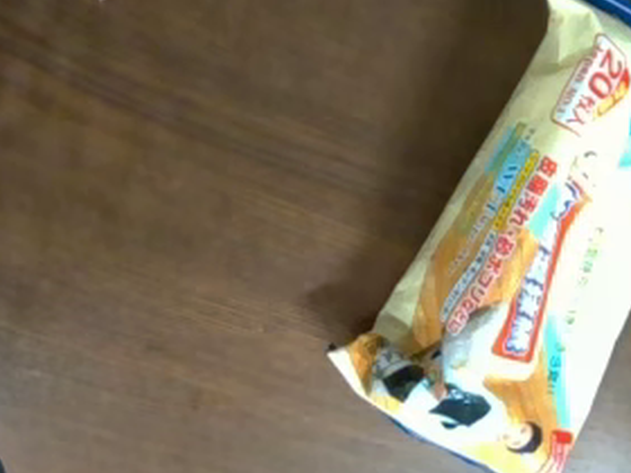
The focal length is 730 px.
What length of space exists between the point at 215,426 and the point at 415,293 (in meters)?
0.114

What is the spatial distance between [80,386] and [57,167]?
3.86 inches

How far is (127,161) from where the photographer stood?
324mm

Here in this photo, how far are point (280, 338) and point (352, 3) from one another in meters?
0.155

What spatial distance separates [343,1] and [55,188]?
0.148 m

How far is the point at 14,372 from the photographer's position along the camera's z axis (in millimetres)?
335

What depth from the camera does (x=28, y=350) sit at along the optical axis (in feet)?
1.094

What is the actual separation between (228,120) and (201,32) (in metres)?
0.039

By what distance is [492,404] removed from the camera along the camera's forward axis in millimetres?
298

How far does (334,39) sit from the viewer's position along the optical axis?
1.059 feet

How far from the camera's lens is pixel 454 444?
1.039 ft

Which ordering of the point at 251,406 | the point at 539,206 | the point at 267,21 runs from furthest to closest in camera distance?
the point at 251,406, the point at 267,21, the point at 539,206

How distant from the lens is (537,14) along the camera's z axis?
327mm

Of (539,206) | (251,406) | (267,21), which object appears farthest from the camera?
(251,406)

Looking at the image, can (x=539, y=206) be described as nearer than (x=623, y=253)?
Yes

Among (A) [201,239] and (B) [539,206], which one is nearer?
(B) [539,206]

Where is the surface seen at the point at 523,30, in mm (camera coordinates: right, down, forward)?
(96, -95, 328)

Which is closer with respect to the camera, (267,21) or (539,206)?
(539,206)

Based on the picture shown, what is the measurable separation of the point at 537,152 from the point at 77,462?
0.809 ft

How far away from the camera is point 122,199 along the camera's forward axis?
32.6 cm

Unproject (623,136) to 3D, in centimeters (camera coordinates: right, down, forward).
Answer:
(13.0, -4.2, 29.8)

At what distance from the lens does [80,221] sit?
0.327m

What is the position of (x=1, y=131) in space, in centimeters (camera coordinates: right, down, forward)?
(-13.1, -4.4, 31.8)
